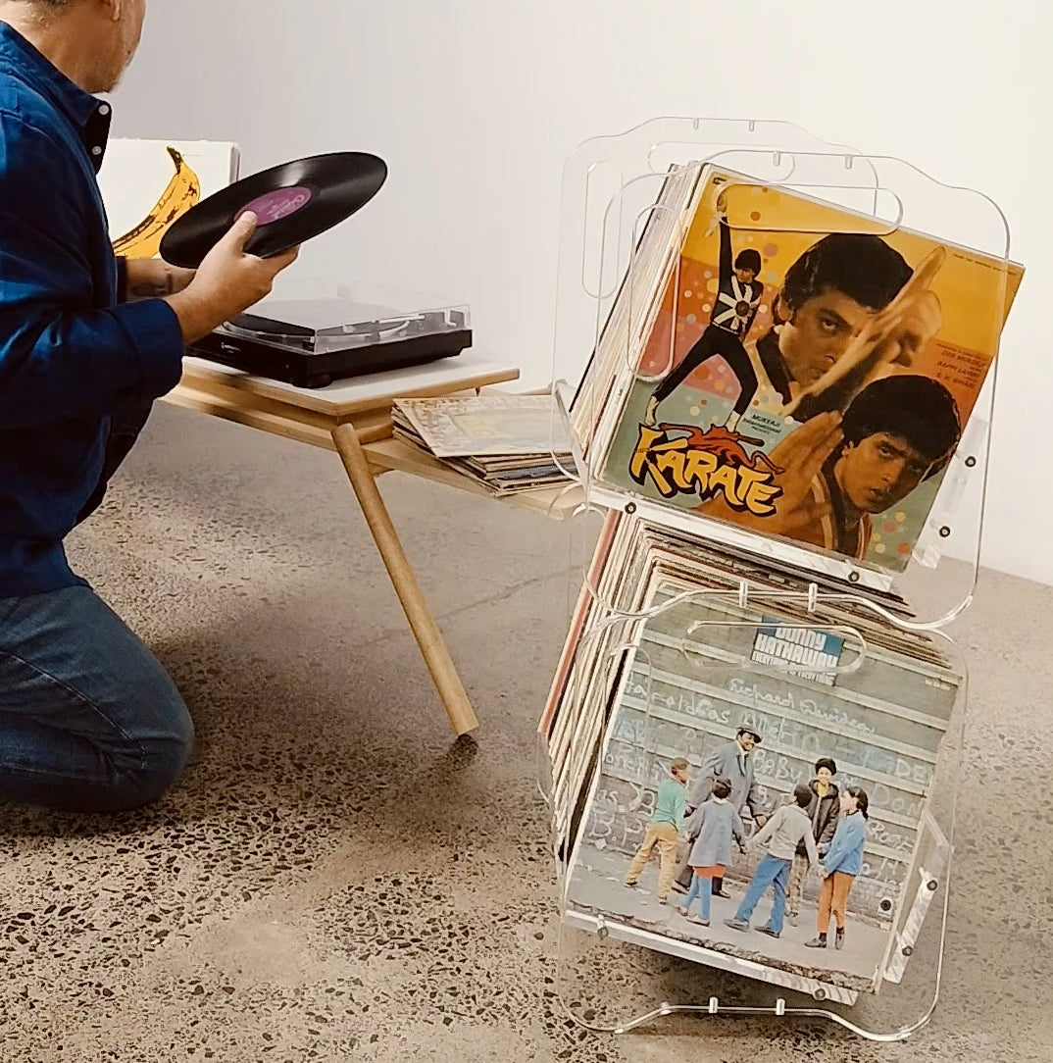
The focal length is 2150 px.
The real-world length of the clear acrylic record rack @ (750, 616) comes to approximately 0.87 metres.
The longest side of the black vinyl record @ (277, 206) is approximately 0.30 metres.
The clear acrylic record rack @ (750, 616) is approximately 0.39 metres in width.
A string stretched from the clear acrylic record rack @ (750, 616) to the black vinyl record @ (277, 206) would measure 0.88 metres.
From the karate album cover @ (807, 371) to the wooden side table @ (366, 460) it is 0.80 metres.
